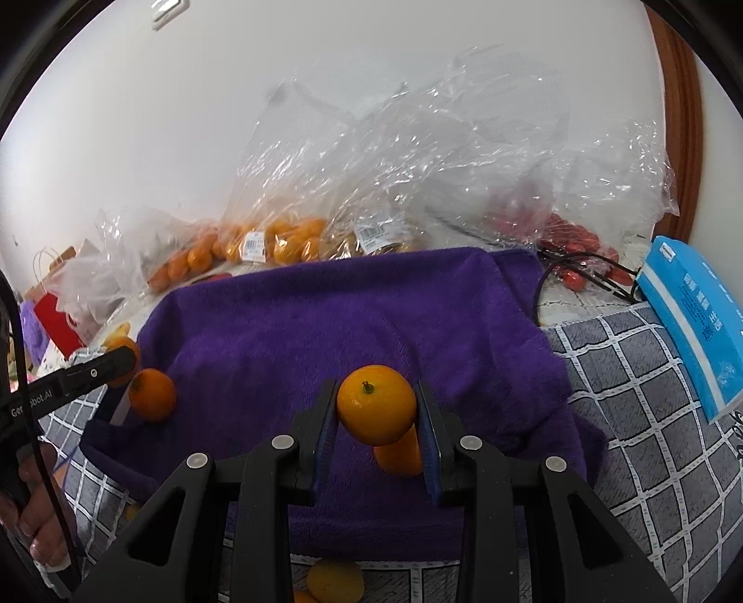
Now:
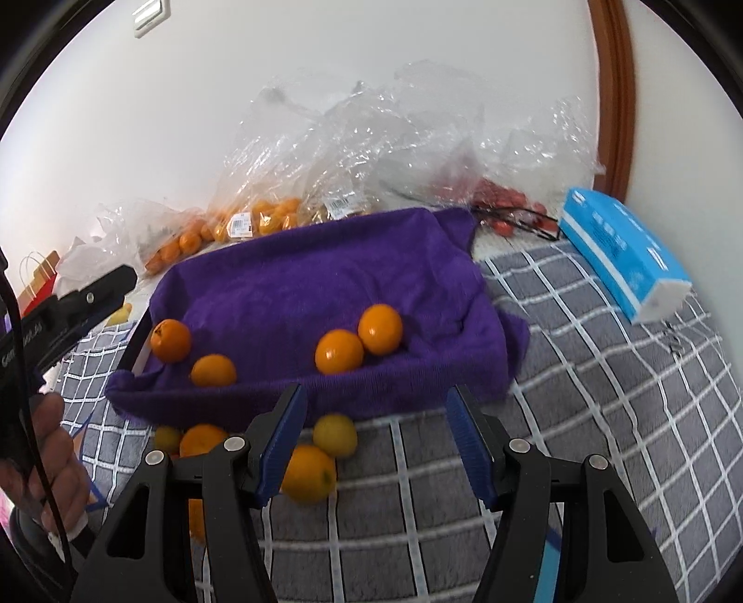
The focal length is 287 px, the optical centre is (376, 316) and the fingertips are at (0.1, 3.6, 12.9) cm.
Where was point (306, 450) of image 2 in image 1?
[305, 595]
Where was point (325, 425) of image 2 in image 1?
[323, 576]
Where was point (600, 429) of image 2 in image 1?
[657, 572]
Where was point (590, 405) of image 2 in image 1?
[654, 548]
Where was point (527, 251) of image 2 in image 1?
[605, 317]
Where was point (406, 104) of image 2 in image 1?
[468, 104]
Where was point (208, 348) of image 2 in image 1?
[195, 410]
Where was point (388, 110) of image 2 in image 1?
[444, 110]
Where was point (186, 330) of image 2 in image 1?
[171, 384]
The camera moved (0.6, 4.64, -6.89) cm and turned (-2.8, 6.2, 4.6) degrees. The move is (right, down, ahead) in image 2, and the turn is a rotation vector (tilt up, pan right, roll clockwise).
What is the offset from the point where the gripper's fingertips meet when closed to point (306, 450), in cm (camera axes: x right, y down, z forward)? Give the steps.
Same point in image 1: (305, 595)
Lens distortion: too large to triangulate
Depth ≈ 14.0 cm
Right of the camera ≈ -3.8 cm
Down from the camera ≈ 7.3 cm
From the fingertips = (right, down, depth) − fingertips = (-3.8, 7.3, 14.0) − (0.1, 3.6, 12.9) = (-3.9, 3.7, 1.1) cm
Between the fingers? no
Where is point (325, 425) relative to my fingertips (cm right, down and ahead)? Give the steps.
Same point in image 1: (323, 576)
Lens distortion: too large to triangulate
Depth ≈ 15.5 cm
Right of the camera ≈ -2.9 cm
Down from the camera ≈ 6.3 cm
From the fingertips = (right, down, depth) − fingertips = (-2.9, 6.3, 15.5) − (0.1, 3.6, 12.9) = (-3.0, 2.7, 2.6) cm
Between the fingers? no
